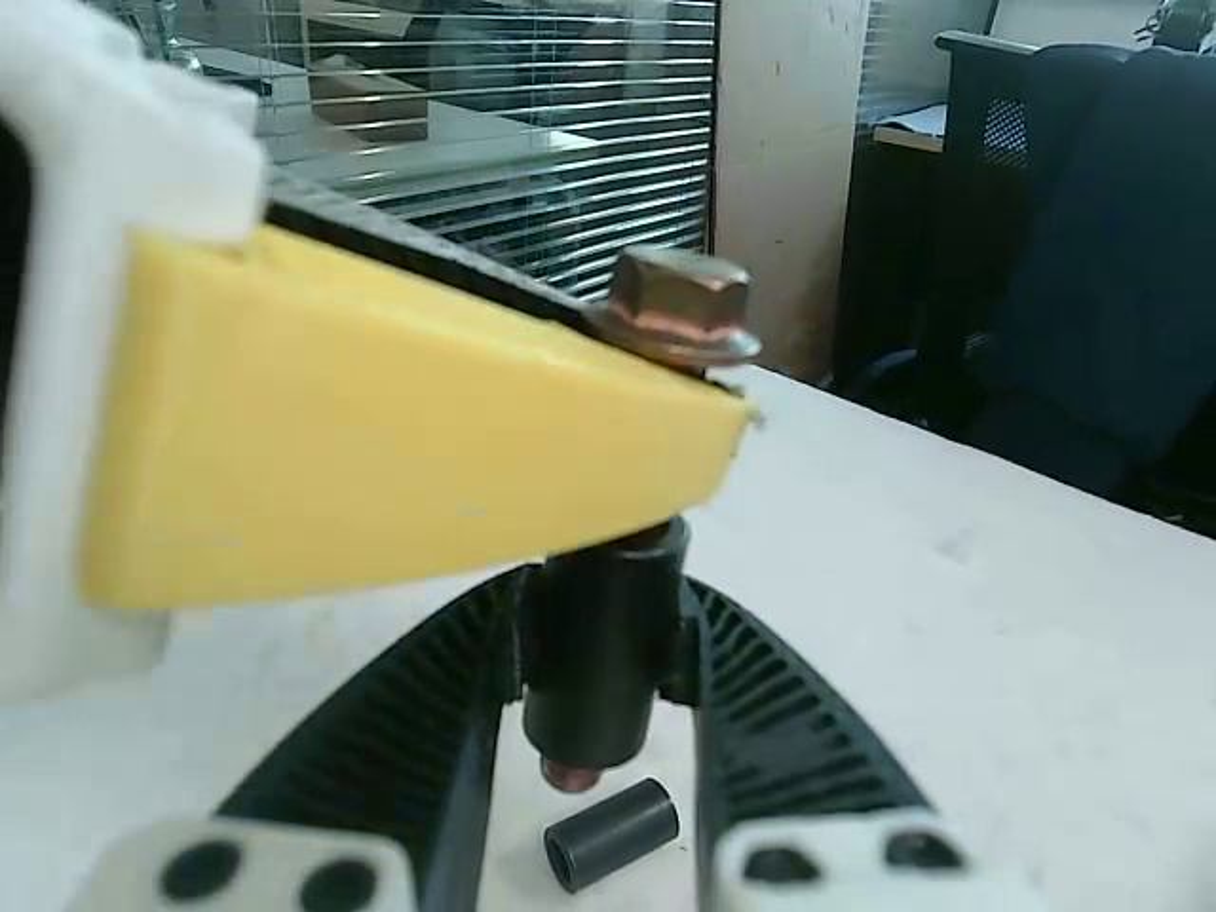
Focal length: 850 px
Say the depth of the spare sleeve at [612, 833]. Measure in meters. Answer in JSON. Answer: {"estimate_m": 0.234}
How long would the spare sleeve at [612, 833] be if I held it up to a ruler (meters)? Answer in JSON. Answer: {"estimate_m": 0.038}
